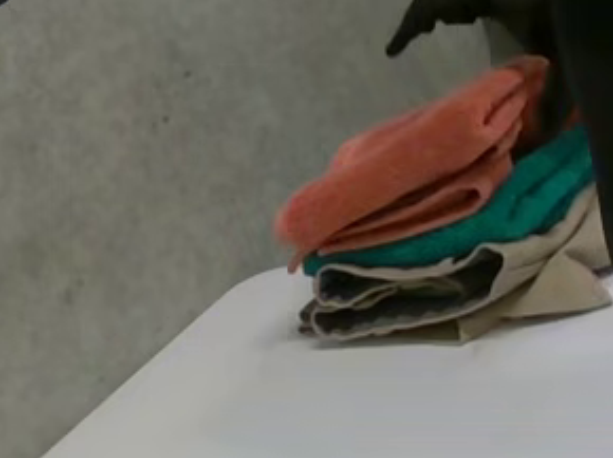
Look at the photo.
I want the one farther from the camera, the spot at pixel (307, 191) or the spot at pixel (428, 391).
spot at pixel (307, 191)

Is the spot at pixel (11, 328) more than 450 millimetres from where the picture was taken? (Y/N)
Y

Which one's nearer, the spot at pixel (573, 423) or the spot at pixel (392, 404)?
spot at pixel (573, 423)

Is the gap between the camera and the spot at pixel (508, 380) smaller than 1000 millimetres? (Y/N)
Y

